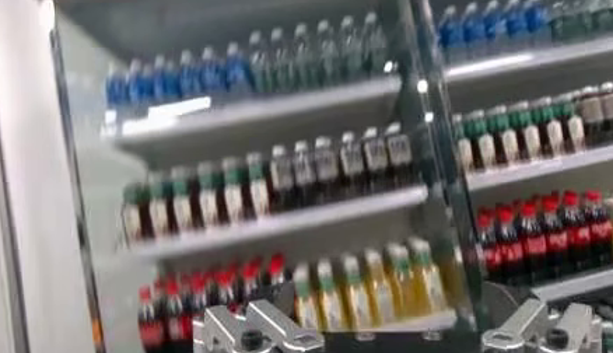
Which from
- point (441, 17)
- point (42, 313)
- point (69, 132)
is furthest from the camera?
point (42, 313)

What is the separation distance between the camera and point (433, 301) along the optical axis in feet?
4.148

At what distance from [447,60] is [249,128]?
2.177 ft

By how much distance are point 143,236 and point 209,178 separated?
9.49 inches

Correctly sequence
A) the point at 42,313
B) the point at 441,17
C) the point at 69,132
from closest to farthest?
the point at 69,132 → the point at 441,17 → the point at 42,313

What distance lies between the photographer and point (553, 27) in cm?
139.3

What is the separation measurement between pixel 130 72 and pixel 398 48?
2.561 feet

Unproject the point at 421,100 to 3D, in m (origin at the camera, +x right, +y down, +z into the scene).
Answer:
(0.313, -0.205, 1.216)

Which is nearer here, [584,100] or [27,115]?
[584,100]

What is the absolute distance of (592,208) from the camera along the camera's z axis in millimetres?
1288

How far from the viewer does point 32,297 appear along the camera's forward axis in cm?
193.8

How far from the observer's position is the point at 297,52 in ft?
4.606

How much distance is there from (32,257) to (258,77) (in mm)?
1253

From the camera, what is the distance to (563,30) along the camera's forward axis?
1.392 m

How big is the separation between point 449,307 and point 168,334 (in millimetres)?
776

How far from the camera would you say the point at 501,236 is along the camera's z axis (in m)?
1.289

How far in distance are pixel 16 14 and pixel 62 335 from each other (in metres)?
1.323

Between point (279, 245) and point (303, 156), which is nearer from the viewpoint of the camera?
point (303, 156)

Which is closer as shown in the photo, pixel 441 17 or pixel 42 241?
pixel 441 17

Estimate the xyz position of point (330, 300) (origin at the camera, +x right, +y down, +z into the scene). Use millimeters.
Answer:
(72, 343, 1281)

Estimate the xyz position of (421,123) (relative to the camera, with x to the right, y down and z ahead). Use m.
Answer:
(0.320, -0.144, 1.246)

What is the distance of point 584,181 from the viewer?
159.9cm

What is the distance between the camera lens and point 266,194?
135.2 centimetres
